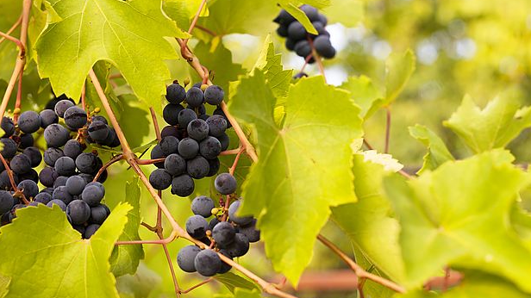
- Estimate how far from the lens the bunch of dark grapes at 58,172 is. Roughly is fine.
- 28 in
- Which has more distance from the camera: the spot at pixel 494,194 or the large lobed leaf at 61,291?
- the large lobed leaf at 61,291
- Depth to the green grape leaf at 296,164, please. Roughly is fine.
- 24 in
